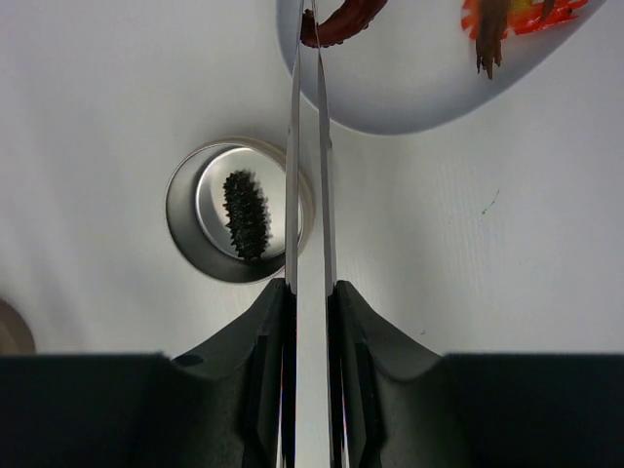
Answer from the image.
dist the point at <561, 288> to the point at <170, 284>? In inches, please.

Around 14.0 inches

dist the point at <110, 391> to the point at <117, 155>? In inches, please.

Around 14.0 inches

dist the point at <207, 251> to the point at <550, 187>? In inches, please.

Around 11.4 inches

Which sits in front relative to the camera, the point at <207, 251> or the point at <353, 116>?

The point at <353, 116>

